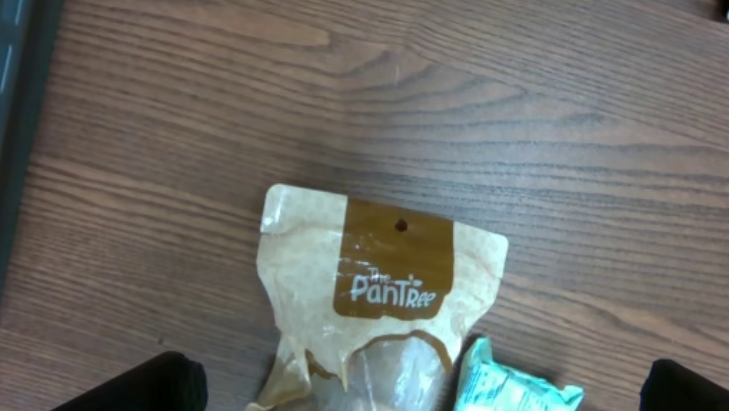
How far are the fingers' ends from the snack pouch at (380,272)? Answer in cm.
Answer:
15.8
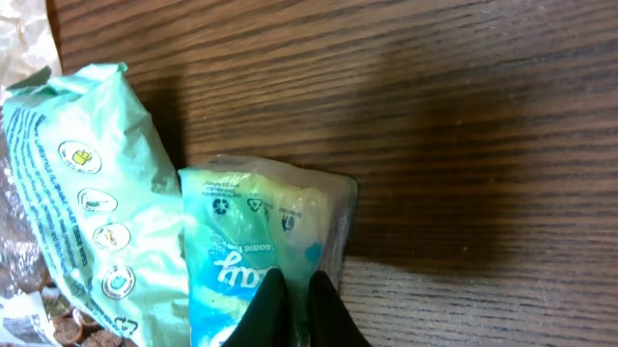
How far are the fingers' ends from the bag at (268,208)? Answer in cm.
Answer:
2.9
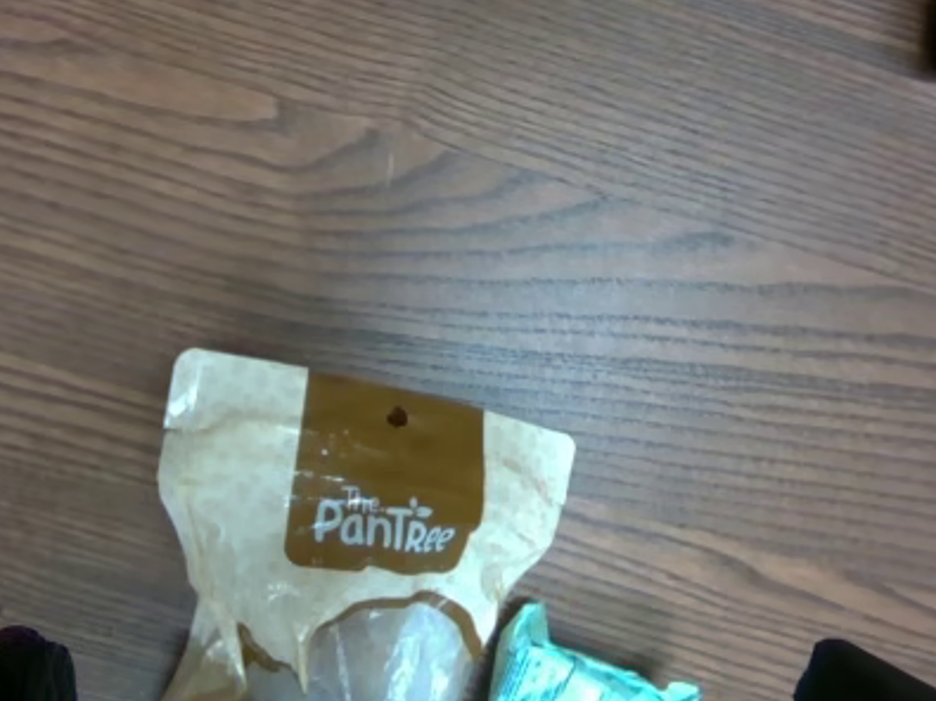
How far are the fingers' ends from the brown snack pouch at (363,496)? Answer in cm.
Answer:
16.0
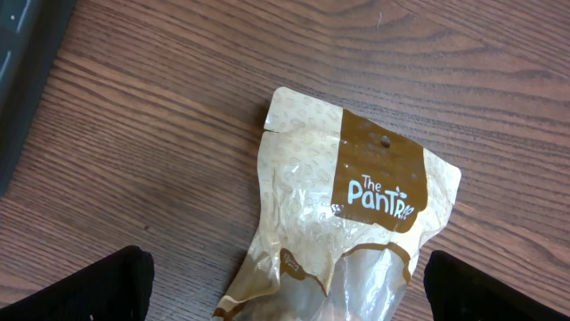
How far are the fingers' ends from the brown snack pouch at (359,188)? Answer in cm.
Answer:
7.8
